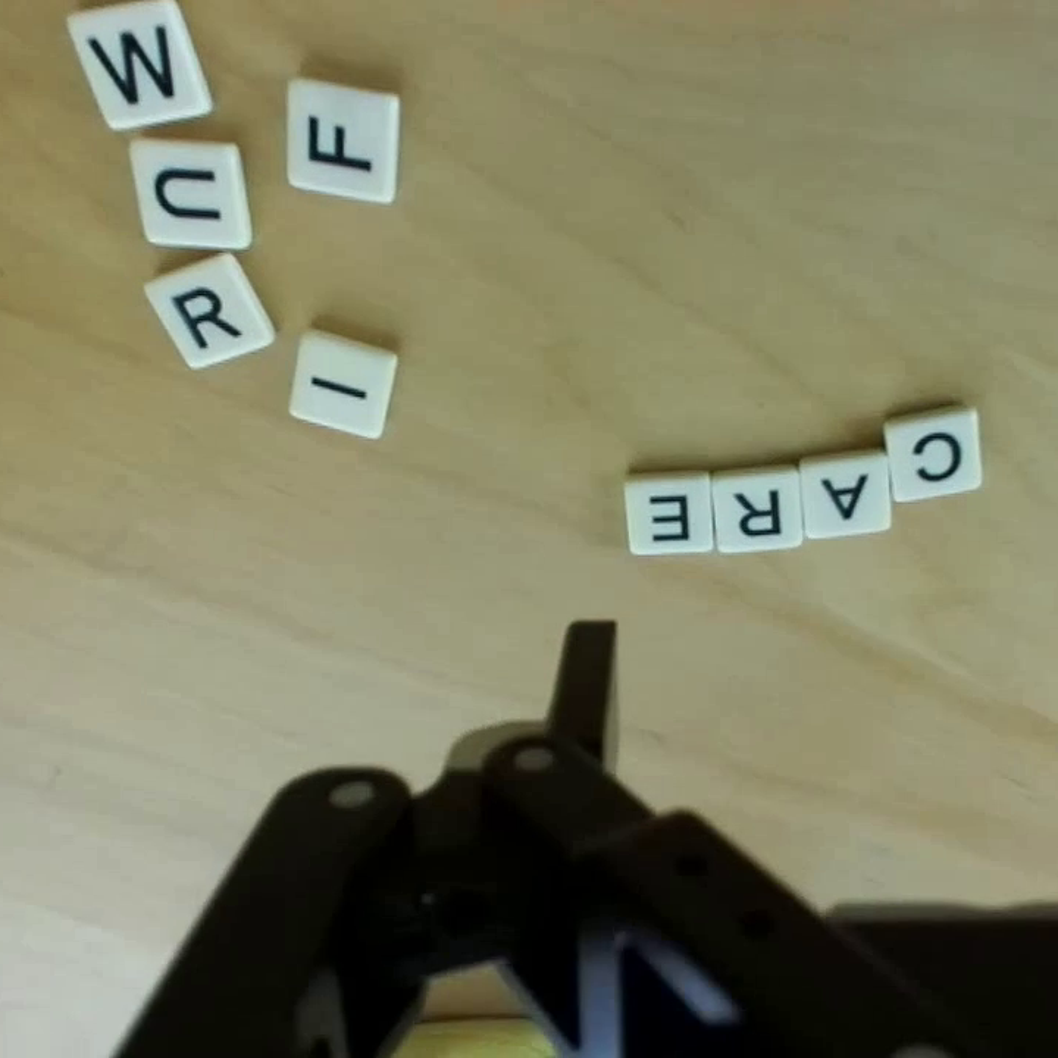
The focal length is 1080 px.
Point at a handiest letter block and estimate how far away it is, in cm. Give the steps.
Location: (187, 174)
Opposite edges: (138, 193), (246, 193)
Size in the image = 246 - 138 = 108 px
Physical size ≈ 2.0 cm
Depth = focal length · physical size / size in the image = 1080 · 2.0 / 108 = 20.0 cm
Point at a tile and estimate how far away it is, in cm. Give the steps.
Location: (344, 119)
Opposite edges: (286, 138), (396, 143)
Size in the image = √((396 - 286)² + (143 - 138)²) = 110 px
Physical size ≈ 2.0 cm
Depth = focal length · physical size / size in the image = 1080 · 2.0 / 110 = 19.6 cm
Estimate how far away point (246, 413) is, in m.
0.225
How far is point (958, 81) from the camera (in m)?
0.191
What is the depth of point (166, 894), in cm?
29.9
